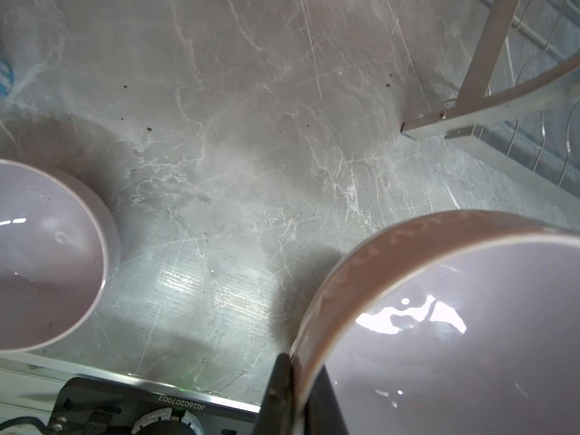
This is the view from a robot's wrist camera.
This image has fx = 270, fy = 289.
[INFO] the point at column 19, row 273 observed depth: 22.9 cm
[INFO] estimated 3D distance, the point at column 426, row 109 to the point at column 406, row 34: 7.0 cm
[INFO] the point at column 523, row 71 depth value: 28.3 cm
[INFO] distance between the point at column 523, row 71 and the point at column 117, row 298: 46.5 cm
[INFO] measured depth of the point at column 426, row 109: 27.1 cm
